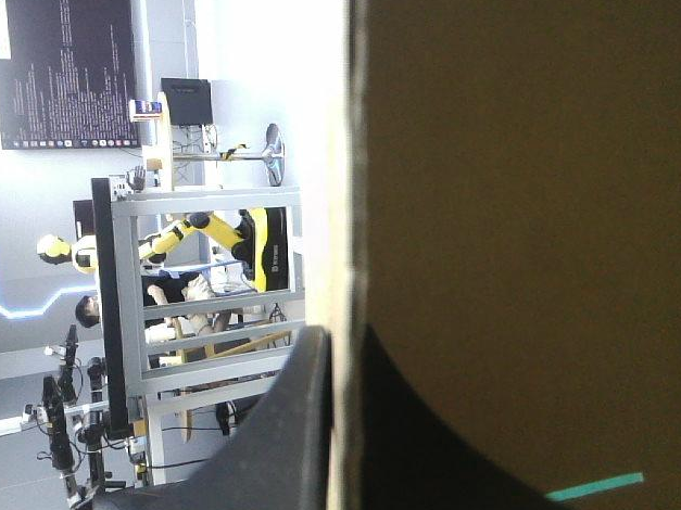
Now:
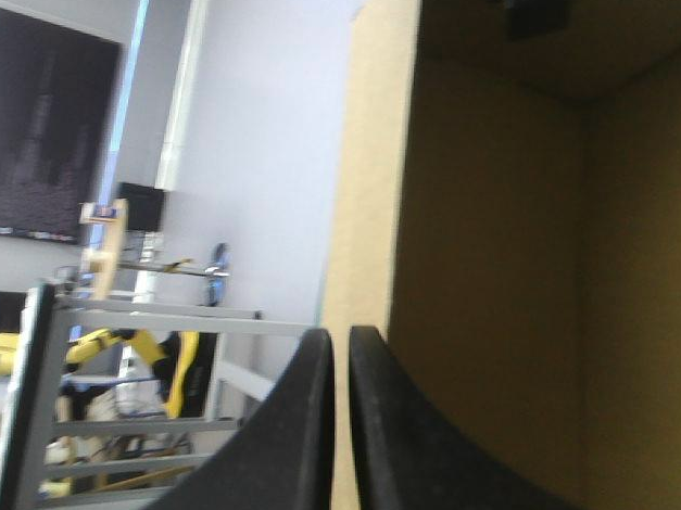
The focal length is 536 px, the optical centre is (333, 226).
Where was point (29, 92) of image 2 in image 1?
out of view
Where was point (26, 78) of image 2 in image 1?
out of view
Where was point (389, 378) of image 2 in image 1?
on the gripper
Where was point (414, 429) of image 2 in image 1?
on the gripper
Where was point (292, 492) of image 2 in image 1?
on the gripper
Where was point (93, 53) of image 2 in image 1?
out of view
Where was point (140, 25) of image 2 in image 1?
out of view
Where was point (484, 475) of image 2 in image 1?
on the gripper
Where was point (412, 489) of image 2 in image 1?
on the gripper
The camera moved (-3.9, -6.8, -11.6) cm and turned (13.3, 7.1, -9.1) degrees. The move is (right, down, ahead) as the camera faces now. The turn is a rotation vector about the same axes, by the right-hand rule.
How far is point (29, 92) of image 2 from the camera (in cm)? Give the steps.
Match in image 1: out of view, so can't triangulate
Depth ~ 404.7 cm
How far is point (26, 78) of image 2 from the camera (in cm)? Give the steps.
Match in image 1: out of view, so can't triangulate
Depth ~ 401.8 cm
